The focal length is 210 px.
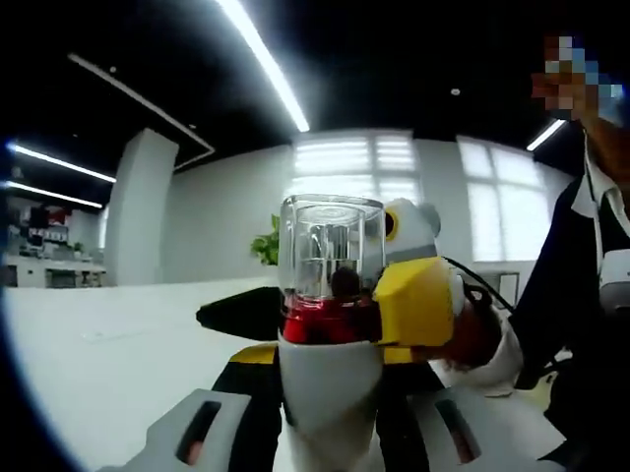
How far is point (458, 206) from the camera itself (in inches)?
85.89

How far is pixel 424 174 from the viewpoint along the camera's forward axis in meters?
2.31

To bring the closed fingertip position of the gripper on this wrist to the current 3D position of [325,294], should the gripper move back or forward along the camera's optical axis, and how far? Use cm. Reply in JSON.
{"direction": "back", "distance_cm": 5.4}

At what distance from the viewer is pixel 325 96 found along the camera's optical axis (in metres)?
2.08

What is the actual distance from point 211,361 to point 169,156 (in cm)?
324.7

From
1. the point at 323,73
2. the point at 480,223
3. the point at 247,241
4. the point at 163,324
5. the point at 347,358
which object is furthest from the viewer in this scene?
the point at 247,241

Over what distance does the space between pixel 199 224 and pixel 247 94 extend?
2130 mm

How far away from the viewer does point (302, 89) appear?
1.93m

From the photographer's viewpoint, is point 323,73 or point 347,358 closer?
point 347,358

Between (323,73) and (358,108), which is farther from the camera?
(358,108)

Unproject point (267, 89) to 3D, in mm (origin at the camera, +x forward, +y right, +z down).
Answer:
(1801, -652, -1804)

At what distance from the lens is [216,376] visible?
0.20 meters

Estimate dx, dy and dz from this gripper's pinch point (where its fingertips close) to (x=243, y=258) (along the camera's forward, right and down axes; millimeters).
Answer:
(2601, -1112, 81)

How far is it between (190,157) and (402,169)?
136.97 inches

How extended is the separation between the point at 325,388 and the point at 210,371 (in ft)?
0.76

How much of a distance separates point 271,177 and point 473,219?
2.78 meters

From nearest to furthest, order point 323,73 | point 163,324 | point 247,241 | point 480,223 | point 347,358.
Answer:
point 347,358 → point 163,324 → point 323,73 → point 480,223 → point 247,241

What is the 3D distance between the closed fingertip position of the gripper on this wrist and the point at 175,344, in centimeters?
29.7

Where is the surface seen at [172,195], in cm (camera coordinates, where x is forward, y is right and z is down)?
(320.4, -297.9, -104.8)

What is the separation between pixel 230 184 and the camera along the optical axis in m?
2.90

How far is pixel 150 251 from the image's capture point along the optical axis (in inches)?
80.41

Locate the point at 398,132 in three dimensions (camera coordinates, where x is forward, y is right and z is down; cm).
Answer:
(247.2, 103.1, -163.2)

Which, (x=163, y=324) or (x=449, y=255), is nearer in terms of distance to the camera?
(x=163, y=324)

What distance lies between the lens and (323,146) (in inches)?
104.89

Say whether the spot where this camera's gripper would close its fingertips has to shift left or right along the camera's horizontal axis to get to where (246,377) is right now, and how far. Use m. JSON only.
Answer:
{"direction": "left", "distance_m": 0.029}

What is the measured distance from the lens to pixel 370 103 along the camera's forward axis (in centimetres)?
216.7

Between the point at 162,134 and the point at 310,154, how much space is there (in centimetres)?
232.2
